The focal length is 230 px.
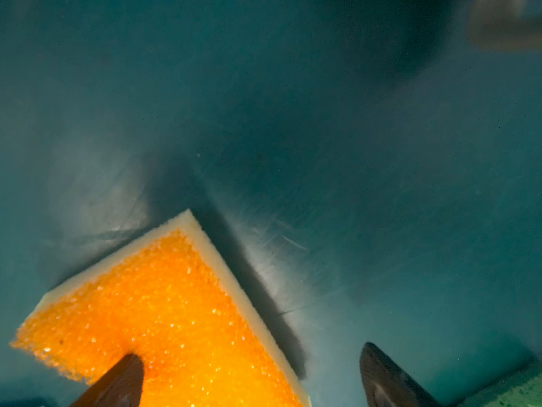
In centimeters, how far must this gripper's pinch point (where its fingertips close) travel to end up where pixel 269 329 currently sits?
1.9

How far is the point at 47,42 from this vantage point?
62mm

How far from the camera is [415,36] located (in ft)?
0.250

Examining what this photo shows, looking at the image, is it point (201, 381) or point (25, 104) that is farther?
point (201, 381)

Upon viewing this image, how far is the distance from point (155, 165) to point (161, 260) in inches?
1.20

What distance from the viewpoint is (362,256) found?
10.1cm

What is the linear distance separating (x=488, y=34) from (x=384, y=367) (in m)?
0.101

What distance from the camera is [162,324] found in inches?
3.15

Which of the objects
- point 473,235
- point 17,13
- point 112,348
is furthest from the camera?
point 473,235

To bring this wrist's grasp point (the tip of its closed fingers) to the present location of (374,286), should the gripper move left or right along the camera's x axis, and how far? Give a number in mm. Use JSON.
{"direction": "right", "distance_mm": 56}

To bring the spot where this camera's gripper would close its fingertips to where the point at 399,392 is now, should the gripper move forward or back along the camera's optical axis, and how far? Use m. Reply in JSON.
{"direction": "back", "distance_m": 0.022}

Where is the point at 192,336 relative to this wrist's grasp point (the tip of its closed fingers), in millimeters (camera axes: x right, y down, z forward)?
(-22, -10, -5)

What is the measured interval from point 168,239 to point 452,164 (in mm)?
106

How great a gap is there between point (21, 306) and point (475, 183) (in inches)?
7.50

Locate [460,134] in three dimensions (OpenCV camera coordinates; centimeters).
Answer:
(6.6, -2.2, 8.9)

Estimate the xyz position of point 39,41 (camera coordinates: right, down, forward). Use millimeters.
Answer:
(-64, -42, 62)

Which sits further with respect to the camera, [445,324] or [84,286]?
[445,324]

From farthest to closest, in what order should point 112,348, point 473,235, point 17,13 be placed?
point 473,235 > point 112,348 > point 17,13

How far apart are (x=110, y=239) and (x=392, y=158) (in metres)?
0.108

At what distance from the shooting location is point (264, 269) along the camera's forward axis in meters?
0.095

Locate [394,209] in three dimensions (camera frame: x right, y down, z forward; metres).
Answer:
(0.049, 0.003, 0.095)

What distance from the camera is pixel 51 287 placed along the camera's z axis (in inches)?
3.30

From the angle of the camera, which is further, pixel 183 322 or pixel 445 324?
pixel 445 324

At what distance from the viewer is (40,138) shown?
68 millimetres

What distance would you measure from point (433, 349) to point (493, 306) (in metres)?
0.035

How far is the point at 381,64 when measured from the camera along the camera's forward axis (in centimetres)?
7.7

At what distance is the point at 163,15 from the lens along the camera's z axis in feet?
0.211
